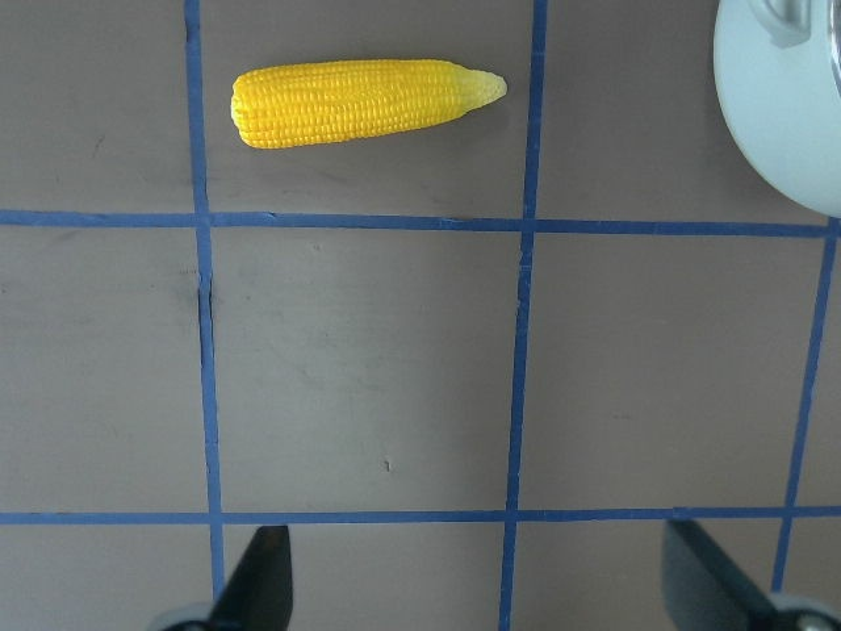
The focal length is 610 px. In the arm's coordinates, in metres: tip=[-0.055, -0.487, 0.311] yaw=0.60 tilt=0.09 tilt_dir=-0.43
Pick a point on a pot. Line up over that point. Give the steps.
Pot: pixel (775, 46)
Where the gripper would land: (420, 318)
Offset right in the image ≈ 0.200 m
Offset up in the image ≈ 0.172 m
Image right, in the arm's axes = (cos(yaw), sin(yaw)) = (cos(0.60), sin(0.60)) = (0.825, 0.565)
Image up, in the arm's axes = (-sin(yaw), cos(yaw)) = (-0.565, 0.825)
Move = offset right · image right + offset up · image up = 0.200 · (0.825, 0.565) + 0.172 · (-0.565, 0.825) = (0.068, 0.255) m
Goal = tip + move = (-0.055, -0.487) + (0.068, 0.255) = (0.013, -0.232) m
Distance to move = √(0.068² + 0.255²) = 0.264 m
Lined up to begin with (within 0.02 m)? 0.264 ≥ 0.02, so no
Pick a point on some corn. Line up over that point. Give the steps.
Corn: pixel (334, 101)
Where the gripper would land: (420, 318)
Offset right in the image ≈ -0.056 m
Offset up in the image ≈ 0.151 m
Image right, in the arm's axes = (cos(yaw), sin(yaw)) = (cos(0.60), sin(0.60)) = (0.825, 0.565)
Image up, in the arm's axes = (-sin(yaw), cos(yaw)) = (-0.565, 0.825)
Move = offset right · image right + offset up · image up = -0.056 · (0.825, 0.565) + 0.151 · (-0.565, 0.825) = (-0.132, 0.093) m
Goal = tip + move = (-0.055, -0.487) + (-0.132, 0.093) = (-0.187, -0.394) m
Distance to move = √((-0.132)² + 0.093²) = 0.161 m
Lined up to begin with (within 0.02 m)? 0.161 ≥ 0.02, so no
